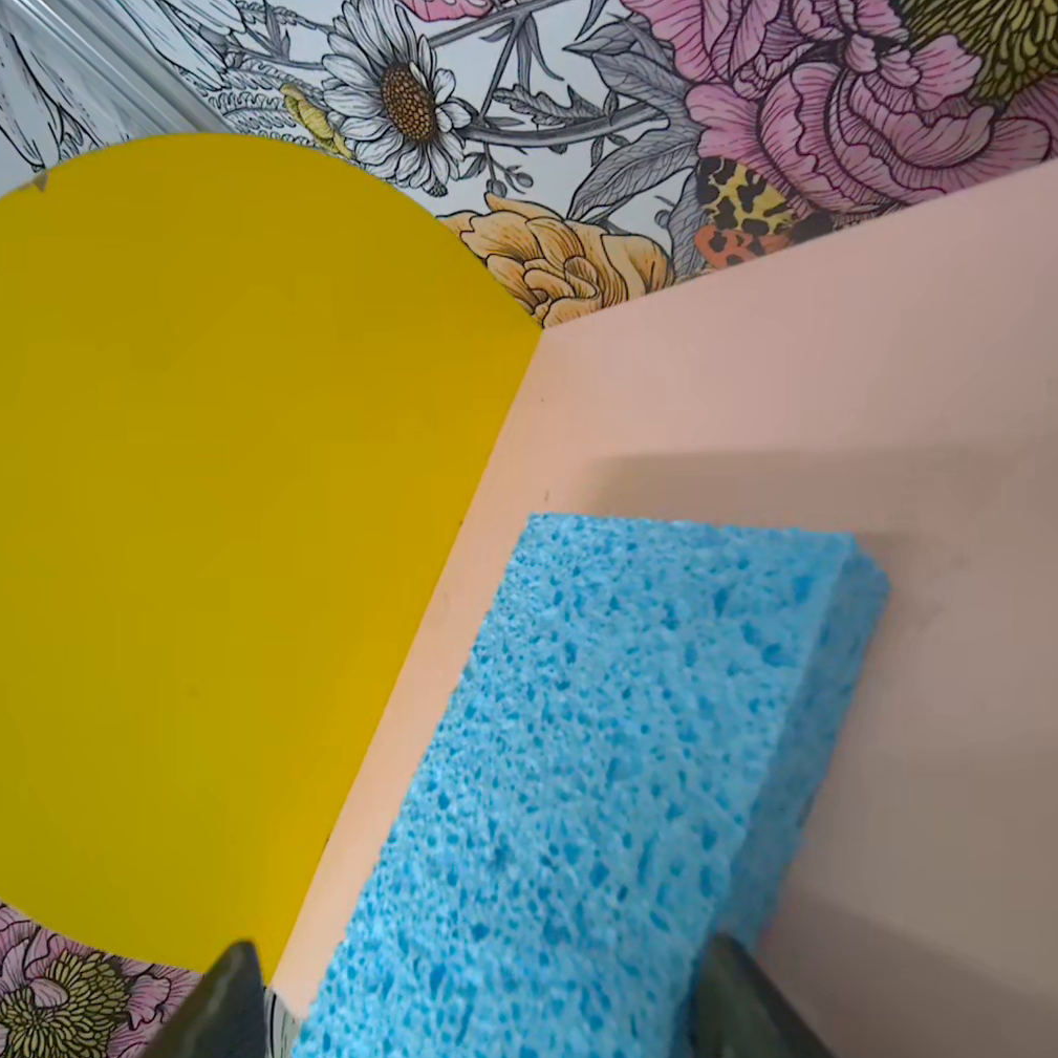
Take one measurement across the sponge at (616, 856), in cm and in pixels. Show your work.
Real size ≈ 7.0 cm
Endpoints: (412, 783), (770, 911)
Apparent size = √((770 - 412)² + (911 - 783)²) = 380 px
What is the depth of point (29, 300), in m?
0.147
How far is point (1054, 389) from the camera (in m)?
0.110
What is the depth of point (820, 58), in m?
0.353
